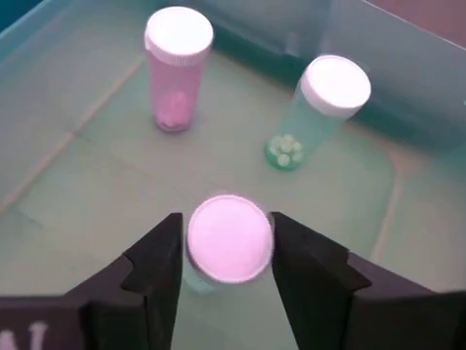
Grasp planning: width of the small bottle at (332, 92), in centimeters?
2.4
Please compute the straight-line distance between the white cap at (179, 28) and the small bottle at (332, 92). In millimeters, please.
66
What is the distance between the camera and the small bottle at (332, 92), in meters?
0.123
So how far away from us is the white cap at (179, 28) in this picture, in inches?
5.0
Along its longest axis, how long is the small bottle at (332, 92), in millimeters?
65
